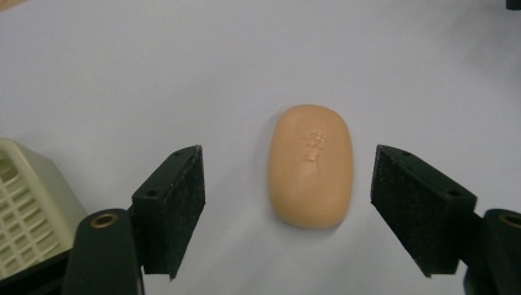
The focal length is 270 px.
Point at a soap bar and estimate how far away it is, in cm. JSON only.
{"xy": [310, 173], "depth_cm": 17.0}
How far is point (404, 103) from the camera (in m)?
0.225
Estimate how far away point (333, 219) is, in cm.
16.6
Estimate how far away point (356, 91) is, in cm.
23.1
